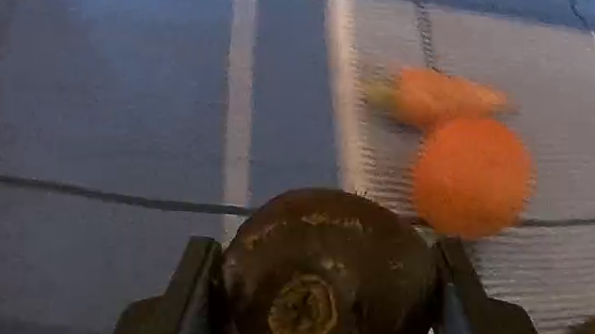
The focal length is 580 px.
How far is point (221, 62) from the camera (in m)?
0.211
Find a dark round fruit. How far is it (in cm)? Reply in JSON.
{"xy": [324, 286], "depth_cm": 9.4}
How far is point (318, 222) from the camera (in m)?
0.098
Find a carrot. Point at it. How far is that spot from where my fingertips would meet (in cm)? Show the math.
Where the fingertips would meet: at (320, 249), depth ≈ 13.1 cm
Carrot: at (423, 99), depth ≈ 20.2 cm
Ahead = object depth - fingertip depth = 20.2 - 13.1 = 7.1 cm
Right of the fingertips ≈ 3.6 cm
Down from the fingertips ≈ -3.5 cm
Distance = √(ahead² + right² + down²) = √(7.1² + 3.6² + (-3.5)²) = 8.7 cm
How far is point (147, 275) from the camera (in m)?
0.154
